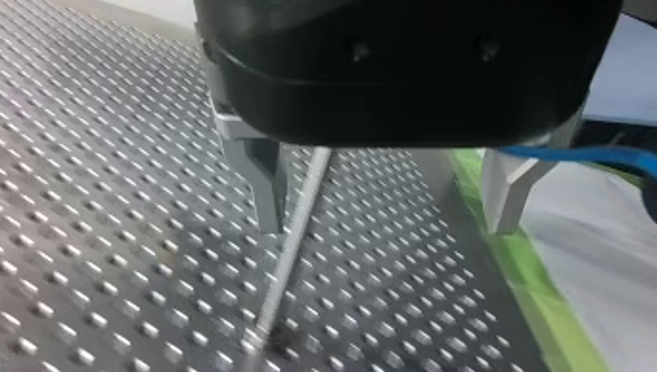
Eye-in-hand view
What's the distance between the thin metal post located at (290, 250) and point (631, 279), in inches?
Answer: It's about 13.7 inches.
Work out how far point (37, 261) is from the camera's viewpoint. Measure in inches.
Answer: Point (37, 261) sits about 9.9 inches away.
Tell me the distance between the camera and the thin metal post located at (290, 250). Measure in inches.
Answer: Estimated at 9.3 inches.
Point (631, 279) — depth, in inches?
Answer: Roughly 18.2 inches from the viewpoint.
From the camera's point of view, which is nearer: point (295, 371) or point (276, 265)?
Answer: Point (295, 371).
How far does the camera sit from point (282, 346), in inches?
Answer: The camera is 10.0 inches from point (282, 346).
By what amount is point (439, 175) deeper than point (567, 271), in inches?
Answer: Around 3.0 inches deeper.
